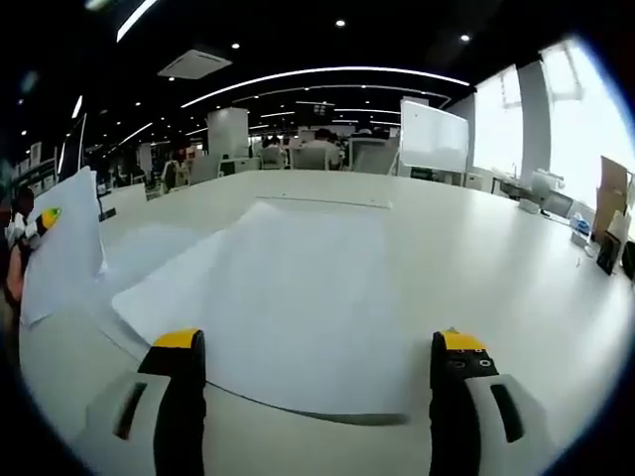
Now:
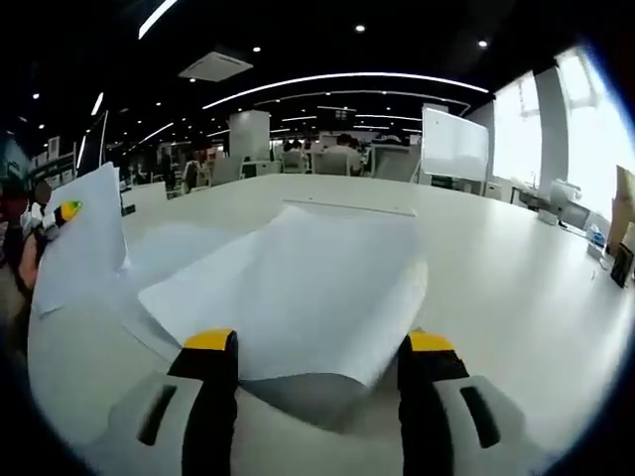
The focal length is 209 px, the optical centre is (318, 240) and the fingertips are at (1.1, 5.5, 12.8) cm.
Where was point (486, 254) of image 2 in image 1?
[467, 244]
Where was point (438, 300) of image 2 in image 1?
[416, 293]
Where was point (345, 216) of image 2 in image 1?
[319, 211]
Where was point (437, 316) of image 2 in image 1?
[415, 308]
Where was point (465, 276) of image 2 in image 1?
[445, 266]
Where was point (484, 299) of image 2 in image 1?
[465, 289]
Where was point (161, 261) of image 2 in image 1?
[140, 263]
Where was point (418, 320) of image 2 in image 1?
[392, 313]
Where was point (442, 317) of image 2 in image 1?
[421, 308]
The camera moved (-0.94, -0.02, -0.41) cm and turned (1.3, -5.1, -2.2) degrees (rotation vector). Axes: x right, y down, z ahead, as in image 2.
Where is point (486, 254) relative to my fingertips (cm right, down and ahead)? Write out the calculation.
Match in image 1: (467, 244)
Lens distortion: too large to triangulate
Depth by eye ≈ 22.6 cm
Right of the camera ≈ 24.0 cm
Down from the camera ≈ 1.9 cm
Offset = (right, down, depth) - fingertips = (24.0, 1.9, 22.6) - (1.1, 5.5, 12.8) = (22.9, -3.6, 9.8) cm
Between the fingers? no
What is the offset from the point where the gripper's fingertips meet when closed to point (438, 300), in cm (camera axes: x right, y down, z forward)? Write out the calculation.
Match in image 1: (416, 293)
Lens distortion: too large to triangulate
Depth by eye ≈ 15.3 cm
Right of the camera ≈ 10.3 cm
Down from the camera ≈ 5.2 cm
Offset = (right, down, depth) - fingertips = (10.3, 5.2, 15.3) - (1.1, 5.5, 12.8) = (9.2, -0.3, 2.5) cm
Between the fingers? no
